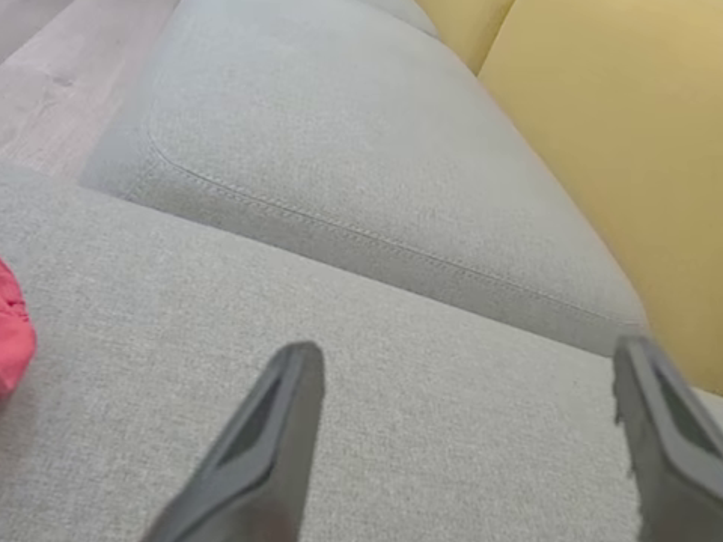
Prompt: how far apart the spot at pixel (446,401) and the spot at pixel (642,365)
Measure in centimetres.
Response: ~28.0cm.

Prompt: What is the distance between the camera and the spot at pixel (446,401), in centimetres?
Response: ~36.7cm.

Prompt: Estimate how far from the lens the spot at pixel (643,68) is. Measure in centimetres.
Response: ~100.9cm.

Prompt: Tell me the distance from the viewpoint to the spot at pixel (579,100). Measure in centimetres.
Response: ~114.9cm.

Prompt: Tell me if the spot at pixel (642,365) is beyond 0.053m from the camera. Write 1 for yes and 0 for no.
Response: 1

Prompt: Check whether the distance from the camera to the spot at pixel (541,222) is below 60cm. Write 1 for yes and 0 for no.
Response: 0

